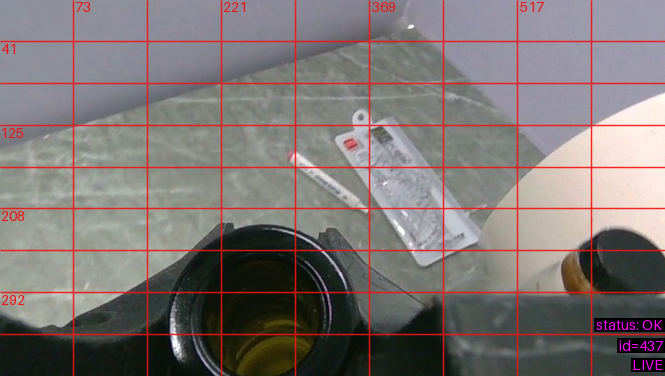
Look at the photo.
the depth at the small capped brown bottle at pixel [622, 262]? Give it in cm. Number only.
17.3
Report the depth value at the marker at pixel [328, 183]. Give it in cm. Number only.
47.5
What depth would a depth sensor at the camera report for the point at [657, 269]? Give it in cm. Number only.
17.3
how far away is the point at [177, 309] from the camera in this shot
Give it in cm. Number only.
7.9
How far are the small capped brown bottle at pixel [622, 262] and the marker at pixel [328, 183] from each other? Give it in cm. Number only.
32.3
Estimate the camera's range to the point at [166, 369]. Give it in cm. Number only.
7.2
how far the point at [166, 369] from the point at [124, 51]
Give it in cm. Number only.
47.0
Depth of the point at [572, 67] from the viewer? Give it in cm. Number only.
50.8
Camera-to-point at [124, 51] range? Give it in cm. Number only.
46.3
